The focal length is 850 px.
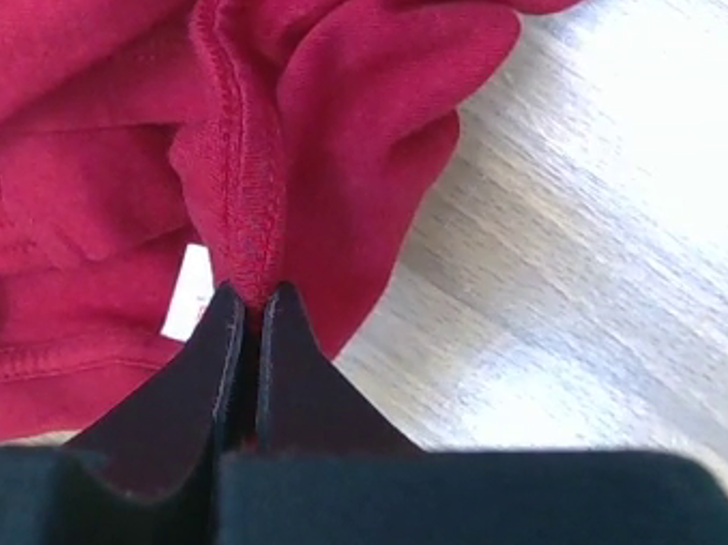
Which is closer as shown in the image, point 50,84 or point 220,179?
point 220,179

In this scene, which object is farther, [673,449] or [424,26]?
[673,449]

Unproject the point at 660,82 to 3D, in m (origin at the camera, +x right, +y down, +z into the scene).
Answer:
(0.070, -0.045, 0.201)

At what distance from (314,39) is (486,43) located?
0.130ft

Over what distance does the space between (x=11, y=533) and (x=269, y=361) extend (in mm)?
74

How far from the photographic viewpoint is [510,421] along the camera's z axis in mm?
228

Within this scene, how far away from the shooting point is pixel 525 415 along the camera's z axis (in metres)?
0.23

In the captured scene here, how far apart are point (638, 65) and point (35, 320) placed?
0.560 feet

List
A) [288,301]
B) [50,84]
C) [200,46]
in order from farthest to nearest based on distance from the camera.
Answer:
[50,84] > [200,46] > [288,301]

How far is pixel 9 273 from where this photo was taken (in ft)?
0.72

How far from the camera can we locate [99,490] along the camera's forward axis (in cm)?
4.2

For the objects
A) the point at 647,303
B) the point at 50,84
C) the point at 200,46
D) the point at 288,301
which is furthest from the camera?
the point at 647,303

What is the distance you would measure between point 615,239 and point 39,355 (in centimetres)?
15.5

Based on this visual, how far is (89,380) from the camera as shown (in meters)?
0.23

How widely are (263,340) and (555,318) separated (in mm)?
120

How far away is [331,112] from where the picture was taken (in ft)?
0.55

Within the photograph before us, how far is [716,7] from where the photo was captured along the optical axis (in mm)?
194

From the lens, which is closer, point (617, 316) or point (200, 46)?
point (200, 46)

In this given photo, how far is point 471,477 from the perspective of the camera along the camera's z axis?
0.114ft

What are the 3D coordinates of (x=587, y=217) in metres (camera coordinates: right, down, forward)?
(0.054, -0.014, 0.211)

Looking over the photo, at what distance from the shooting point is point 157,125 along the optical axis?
0.21 meters

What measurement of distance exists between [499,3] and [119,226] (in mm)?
105

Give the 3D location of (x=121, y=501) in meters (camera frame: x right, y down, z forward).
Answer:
(-0.012, 0.011, 0.043)
